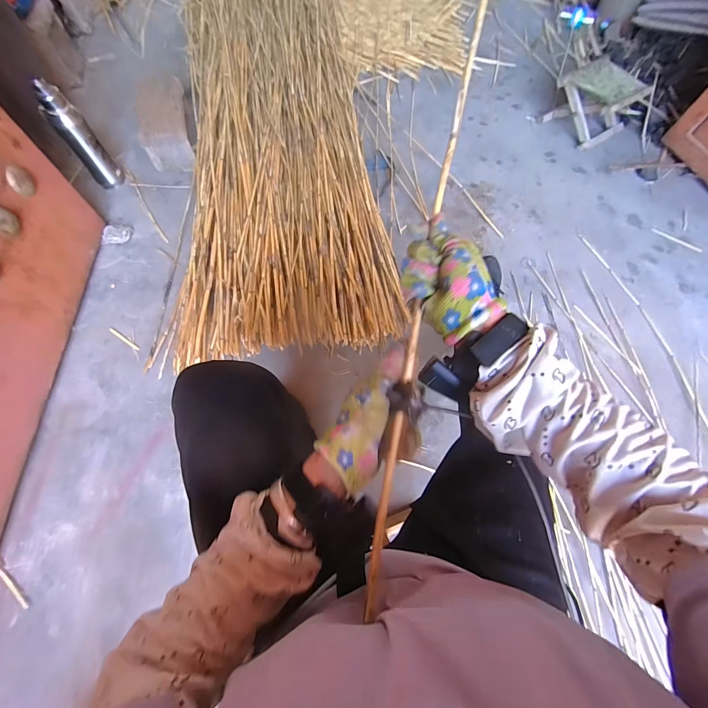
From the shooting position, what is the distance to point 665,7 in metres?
1.359

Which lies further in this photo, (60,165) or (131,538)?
(60,165)

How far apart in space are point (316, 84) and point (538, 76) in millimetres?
1027

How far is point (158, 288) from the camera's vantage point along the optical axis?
3.175 feet

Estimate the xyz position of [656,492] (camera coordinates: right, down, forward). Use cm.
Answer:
(21.2, 9.8, 23.0)

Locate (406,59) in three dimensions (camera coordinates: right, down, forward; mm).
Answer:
(229, -1284, 1421)

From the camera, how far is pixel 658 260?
42.18 inches

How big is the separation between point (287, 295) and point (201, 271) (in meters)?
0.257

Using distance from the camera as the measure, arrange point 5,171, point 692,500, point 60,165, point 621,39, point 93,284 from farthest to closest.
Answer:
point 621,39, point 60,165, point 93,284, point 5,171, point 692,500

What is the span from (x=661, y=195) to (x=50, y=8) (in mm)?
2298

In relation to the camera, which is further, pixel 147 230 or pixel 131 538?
pixel 147 230

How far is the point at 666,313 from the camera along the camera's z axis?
3.208ft

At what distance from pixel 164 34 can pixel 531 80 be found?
160.2 cm

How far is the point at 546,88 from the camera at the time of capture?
1.409m

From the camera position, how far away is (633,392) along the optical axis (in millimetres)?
868

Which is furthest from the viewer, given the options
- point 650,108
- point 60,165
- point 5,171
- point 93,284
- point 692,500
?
point 650,108

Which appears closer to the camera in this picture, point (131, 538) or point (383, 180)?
point (131, 538)

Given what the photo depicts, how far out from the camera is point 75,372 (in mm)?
857

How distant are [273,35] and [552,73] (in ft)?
3.965

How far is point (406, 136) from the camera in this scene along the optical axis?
3.929ft

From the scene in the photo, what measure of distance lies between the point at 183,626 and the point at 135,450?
2.206 feet

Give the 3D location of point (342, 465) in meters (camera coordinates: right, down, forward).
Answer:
(-0.010, 0.095, 0.280)

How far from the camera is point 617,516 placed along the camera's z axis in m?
0.248
